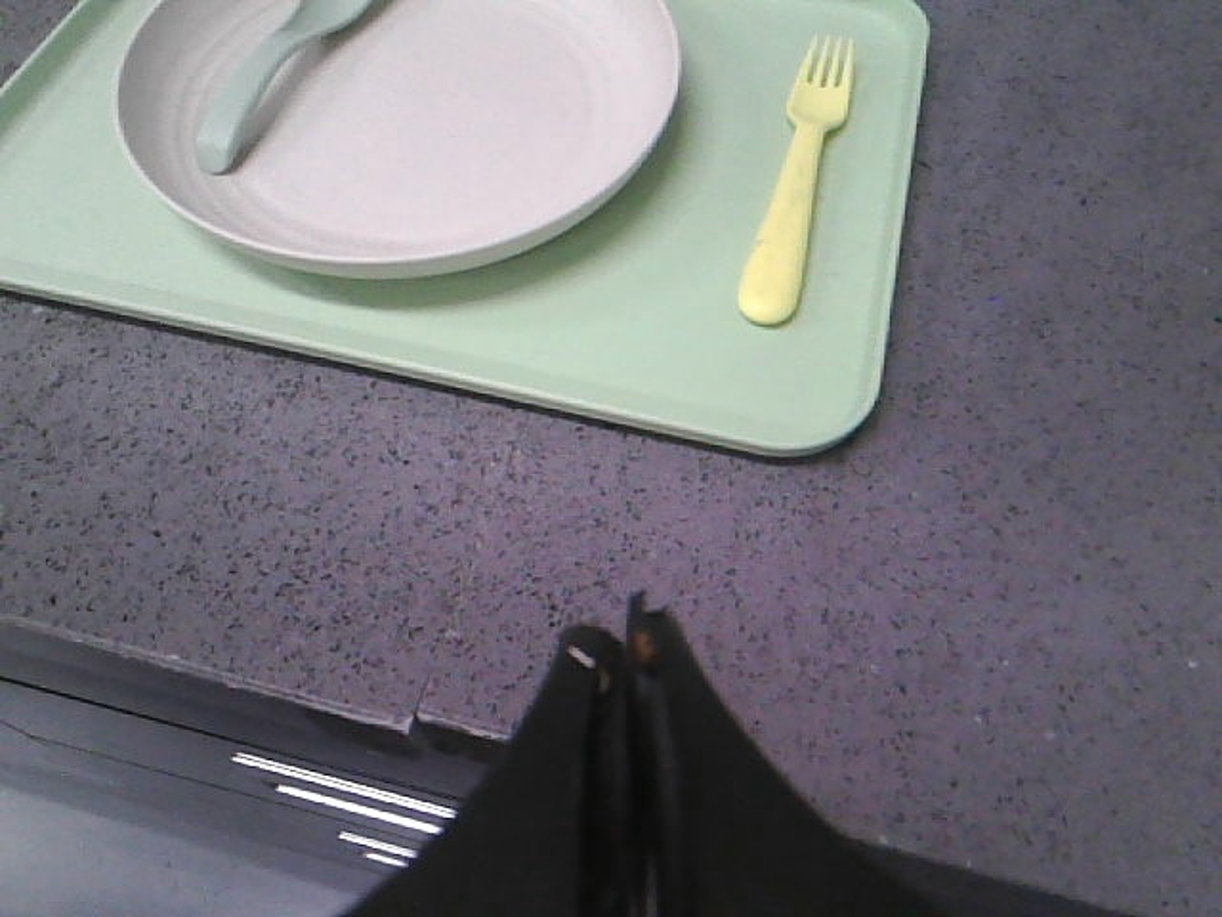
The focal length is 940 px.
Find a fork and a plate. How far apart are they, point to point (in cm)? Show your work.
Fork: at (770, 291), depth ≈ 34.9 cm
Plate: at (440, 138), depth ≈ 40.1 cm
Offset in the image plane ≈ 15.0 cm
Depth offset = 40.1 − 34.9 = 5.2 cm
Distance = √(offset in the image plane² + depth offset²) = √(15.0² + 5.2²) = 15.9 cm
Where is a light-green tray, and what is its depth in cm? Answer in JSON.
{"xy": [613, 323], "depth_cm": 35.0}
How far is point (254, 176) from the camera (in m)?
0.386
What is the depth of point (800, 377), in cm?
33.6
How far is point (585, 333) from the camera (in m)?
0.348
